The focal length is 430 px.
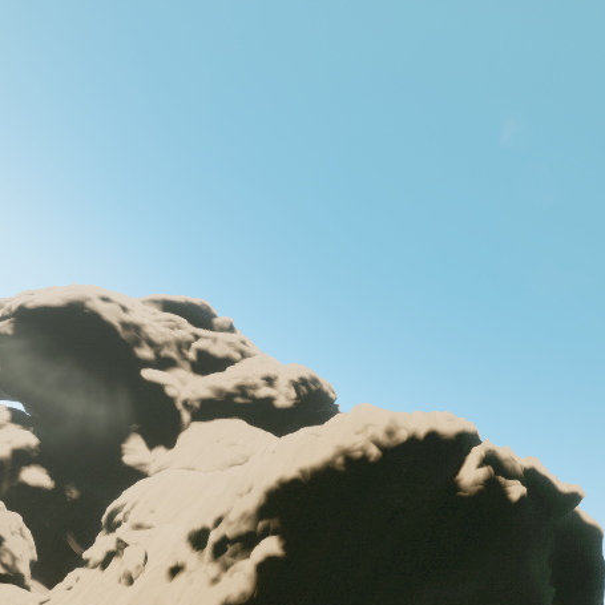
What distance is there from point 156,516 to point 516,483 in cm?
3181

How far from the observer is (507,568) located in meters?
25.0

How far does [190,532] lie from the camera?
2988 centimetres

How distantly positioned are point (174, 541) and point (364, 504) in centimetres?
1517

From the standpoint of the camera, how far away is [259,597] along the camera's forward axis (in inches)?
905

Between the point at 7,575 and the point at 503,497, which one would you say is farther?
the point at 7,575

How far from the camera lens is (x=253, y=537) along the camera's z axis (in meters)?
25.4

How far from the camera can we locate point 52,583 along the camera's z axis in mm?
71639

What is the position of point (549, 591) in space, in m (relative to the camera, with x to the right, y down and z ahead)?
(17.19, 20.35, 28.44)

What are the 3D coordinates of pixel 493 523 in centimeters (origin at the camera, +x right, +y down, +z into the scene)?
(1130, 1329, 2440)

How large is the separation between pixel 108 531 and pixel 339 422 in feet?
108

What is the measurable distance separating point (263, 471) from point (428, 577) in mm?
11716

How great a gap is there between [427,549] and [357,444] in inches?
278

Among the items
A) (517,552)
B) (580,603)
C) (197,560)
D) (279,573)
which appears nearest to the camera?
(279,573)

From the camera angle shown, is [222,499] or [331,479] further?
[222,499]

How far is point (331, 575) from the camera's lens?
79.2 ft

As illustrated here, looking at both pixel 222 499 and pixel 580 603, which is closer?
pixel 222 499

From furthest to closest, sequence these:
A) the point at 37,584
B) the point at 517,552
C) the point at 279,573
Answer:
the point at 37,584
the point at 517,552
the point at 279,573

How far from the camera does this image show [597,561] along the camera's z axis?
1354 inches

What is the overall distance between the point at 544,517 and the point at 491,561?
7.09 meters

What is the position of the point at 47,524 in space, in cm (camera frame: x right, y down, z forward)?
(-4752, 4210, 7594)

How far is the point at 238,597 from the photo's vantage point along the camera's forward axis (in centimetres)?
2305

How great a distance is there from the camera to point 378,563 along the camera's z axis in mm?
23976
